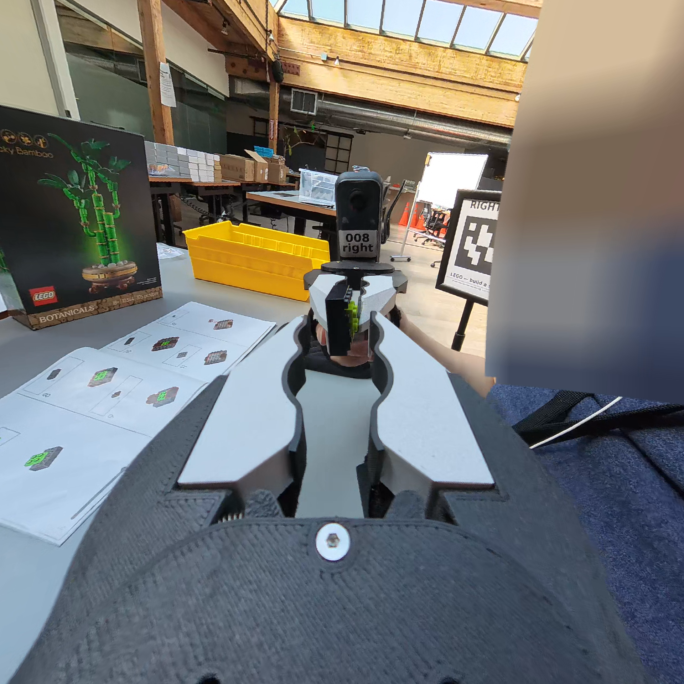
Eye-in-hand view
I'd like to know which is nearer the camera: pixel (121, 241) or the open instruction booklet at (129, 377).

the open instruction booklet at (129, 377)

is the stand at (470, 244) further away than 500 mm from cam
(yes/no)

yes

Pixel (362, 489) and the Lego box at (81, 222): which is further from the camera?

the Lego box at (81, 222)

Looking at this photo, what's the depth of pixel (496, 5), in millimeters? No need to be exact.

3090 mm

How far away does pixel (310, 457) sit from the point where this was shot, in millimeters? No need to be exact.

303 mm

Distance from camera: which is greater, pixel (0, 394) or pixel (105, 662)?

pixel (0, 394)

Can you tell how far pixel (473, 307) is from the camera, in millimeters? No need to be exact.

3169 mm

